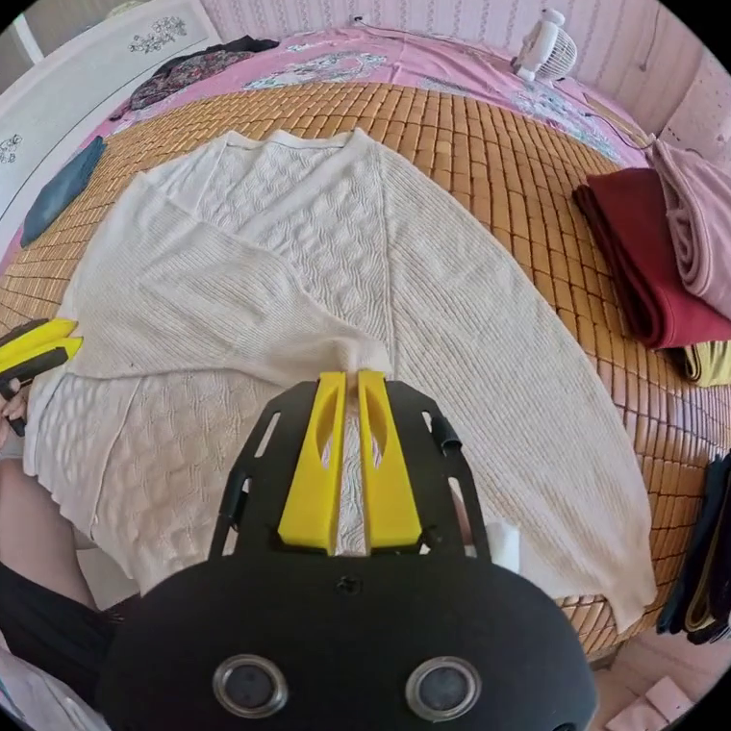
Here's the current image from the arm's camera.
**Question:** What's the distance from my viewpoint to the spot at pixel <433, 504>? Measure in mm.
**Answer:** Roughly 64 millimeters.

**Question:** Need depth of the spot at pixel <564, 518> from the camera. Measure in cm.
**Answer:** Roughly 16.5 centimeters.

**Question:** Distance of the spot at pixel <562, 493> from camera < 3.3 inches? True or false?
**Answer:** False.

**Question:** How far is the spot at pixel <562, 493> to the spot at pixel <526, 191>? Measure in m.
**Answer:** I get 0.329 meters.

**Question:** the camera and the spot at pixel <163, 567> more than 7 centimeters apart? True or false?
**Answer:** True.

